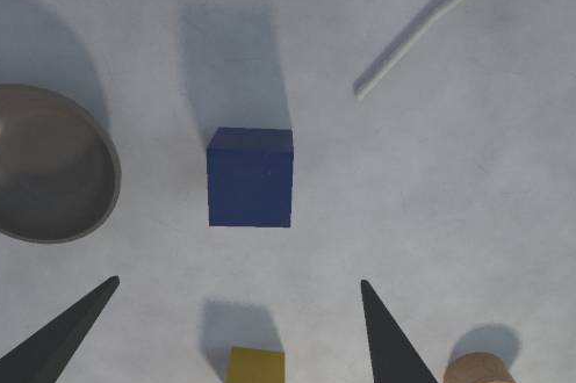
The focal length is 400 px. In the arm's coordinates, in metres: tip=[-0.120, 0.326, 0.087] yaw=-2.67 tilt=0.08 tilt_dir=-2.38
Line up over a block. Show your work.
Block: pixel (250, 178)
Where the gripper would land: (252, 205)
Offset right in the image ≈ 0.000 m
Offset up in the image ≈ 0.018 m
Image right, in the arm's axes = (cos(yaw), sin(yaw)) = (cos(-2.67), sin(-2.67)) = (-0.891, -0.454)
Image up, in the arm's axes = (-sin(yaw), cos(yaw)) = (0.454, -0.891)
Move = offset right * image right + offset up * image up = 0.000 * (-0.891, -0.454) + 0.018 * (0.454, -0.891) = (0.008, -0.016) m
Target = tip + move = (-0.120, 0.326) + (0.008, -0.016) = (-0.112, 0.310) m
Distance to move = sqrt(0.008^2 + (-0.016)^2) = 0.018 m
Lined up before the move (within 0.02 m)? 0.018 < 0.02, so yes
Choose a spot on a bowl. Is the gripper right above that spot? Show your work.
Bowl: pixel (30, 163)
Where the gripper would land: (252, 205)
Offset right in the image ≈ -0.146 m
Offset up in the image ≈ 0.014 m
Image right, in the arm's axes = (cos(yaw), sin(yaw)) = (cos(-2.67), sin(-2.67)) = (-0.891, -0.454)
Image up, in the arm's axes = (-sin(yaw), cos(yaw)) = (0.454, -0.891)
Move = offset right * image right + offset up * image up = -0.146 * (-0.891, -0.454) + 0.014 * (0.454, -0.891) = (0.136, 0.054) m
Target = tip + move = (-0.120, 0.326) + (0.136, 0.054) = (0.016, 0.380) m
Distance to move = sqrt(0.136^2 + 0.054^2) = 0.146 m
Lined up (within 0.02 m)? 0.146 >= 0.02, so no
